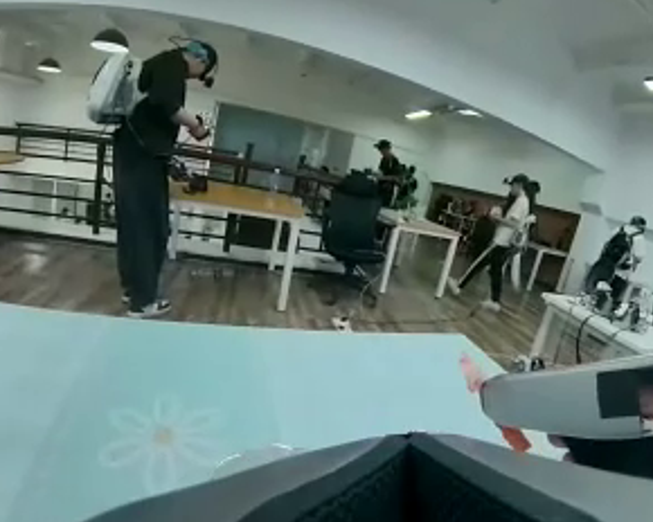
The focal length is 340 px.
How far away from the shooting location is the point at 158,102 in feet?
5.471

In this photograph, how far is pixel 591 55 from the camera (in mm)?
2866

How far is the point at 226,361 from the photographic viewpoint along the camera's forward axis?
1.814 feet

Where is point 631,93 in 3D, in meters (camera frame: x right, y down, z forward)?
(3.851, -2.312, 3.106)

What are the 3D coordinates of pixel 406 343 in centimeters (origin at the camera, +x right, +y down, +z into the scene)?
(17.0, 18.0, 71.1)

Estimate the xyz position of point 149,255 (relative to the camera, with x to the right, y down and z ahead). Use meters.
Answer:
(-0.998, -0.037, 1.887)

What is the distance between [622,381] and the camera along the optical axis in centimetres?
10.1

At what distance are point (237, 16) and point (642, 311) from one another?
338.7 cm

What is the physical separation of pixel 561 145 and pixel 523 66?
1051 millimetres

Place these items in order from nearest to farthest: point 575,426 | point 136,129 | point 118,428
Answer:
point 575,426
point 118,428
point 136,129

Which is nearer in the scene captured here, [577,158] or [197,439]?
[197,439]

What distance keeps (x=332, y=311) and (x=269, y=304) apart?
0.454 metres

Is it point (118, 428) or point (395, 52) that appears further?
point (395, 52)

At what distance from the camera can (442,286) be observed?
3.299m

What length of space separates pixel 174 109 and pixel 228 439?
1.815 m

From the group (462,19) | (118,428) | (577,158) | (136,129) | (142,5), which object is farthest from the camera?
(577,158)

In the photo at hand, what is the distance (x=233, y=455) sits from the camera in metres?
0.374

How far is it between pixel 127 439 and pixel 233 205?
72.46 inches

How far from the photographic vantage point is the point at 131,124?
5.544ft

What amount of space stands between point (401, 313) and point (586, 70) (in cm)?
368.9

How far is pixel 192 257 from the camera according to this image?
9.764 feet

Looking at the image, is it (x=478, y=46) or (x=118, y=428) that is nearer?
(x=118, y=428)

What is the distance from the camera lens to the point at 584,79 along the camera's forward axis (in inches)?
126.73
